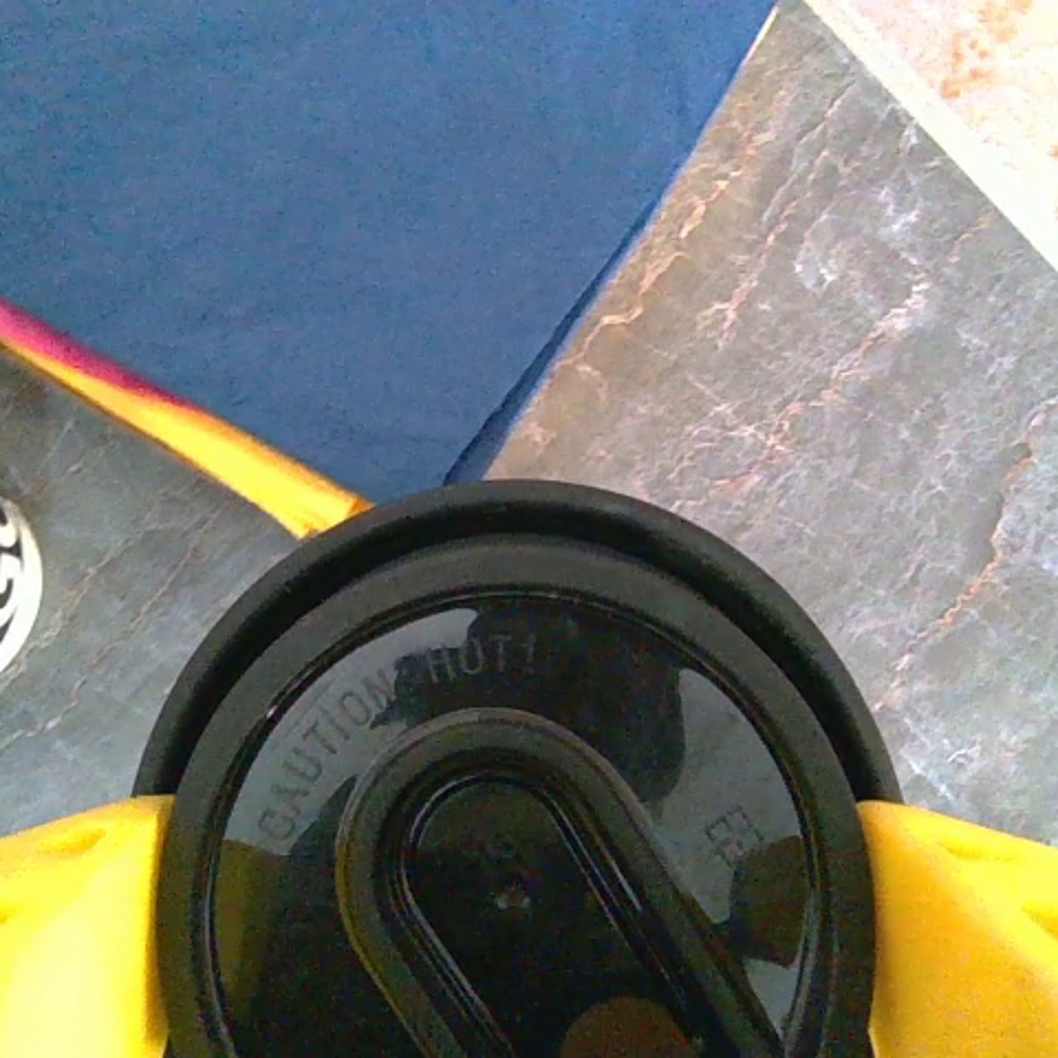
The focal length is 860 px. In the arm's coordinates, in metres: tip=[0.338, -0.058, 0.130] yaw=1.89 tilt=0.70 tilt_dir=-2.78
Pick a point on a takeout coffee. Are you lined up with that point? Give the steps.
Takeout coffee: at (512, 818)
Spot straight below the gripper: (523, 845)
Offset right in the picture ≈ -0.001 m
Offset up in the picture ≈ 0.003 m
Picture right, in the arm's axes = (cos(yaw), sin(yaw)) = (cos(1.89), sin(1.89)) = (-0.314, 0.949)
Picture up, in the arm's axes = (-sin(yaw), cos(yaw)) = (-0.949, -0.314)
Move = offset right × picture right + offset up × picture up = -0.001 × (-0.314, 0.949) + 0.003 × (-0.949, -0.314) = (-0.003, -0.002) m
New position = tip + move = (0.338, -0.058) + (-0.003, -0.002) = (0.335, -0.060) m
Length of the move = √((-0.003)² + (-0.002)²) = 0.004 m
Lined up (within 0.02 m)? 0.004 < 0.02, so yes
